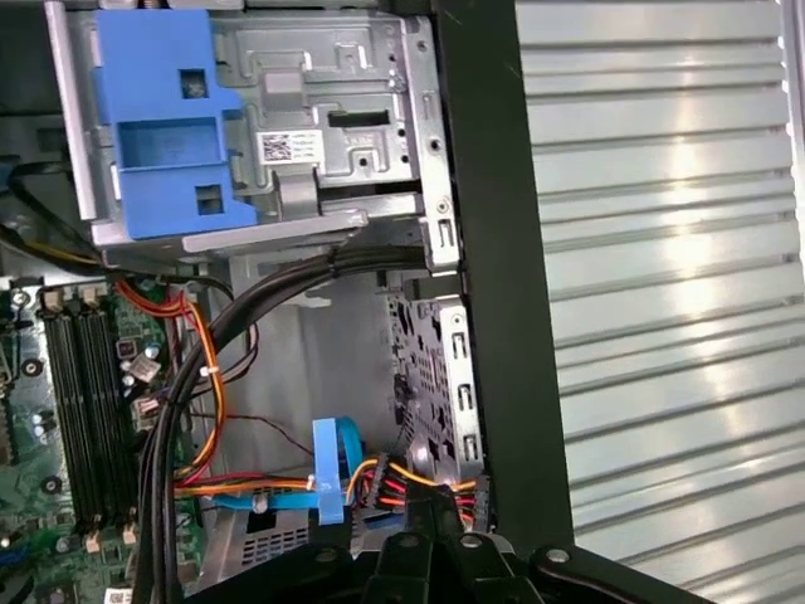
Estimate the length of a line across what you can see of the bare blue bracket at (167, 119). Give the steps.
Physical size ≈ 4.5 cm
Endpoints: (111, 127), (239, 109)
Apparent size = √((239 - 111)² + (127 - 109)²) = 129 px
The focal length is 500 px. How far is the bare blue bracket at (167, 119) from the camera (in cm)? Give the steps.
Depth = focal length × physical size / apparent size = 500 × 4.5 / 129 = 17.4 cm
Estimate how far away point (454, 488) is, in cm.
20.4
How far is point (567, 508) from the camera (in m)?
0.217
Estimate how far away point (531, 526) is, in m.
0.213
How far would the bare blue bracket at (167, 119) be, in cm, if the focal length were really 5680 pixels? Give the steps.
Depth = focal length × physical size / apparent size = 5680 × 4.5 / 129 = 198.1 cm
